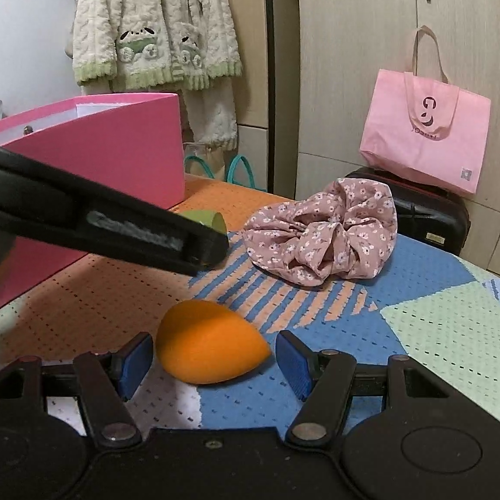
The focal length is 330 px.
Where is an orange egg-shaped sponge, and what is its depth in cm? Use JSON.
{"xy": [211, 342], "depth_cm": 14.1}
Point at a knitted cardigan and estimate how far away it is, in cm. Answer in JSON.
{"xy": [153, 27], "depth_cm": 74.0}
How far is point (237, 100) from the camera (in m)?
1.111
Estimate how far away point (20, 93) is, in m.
1.078
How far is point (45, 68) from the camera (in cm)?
110.1
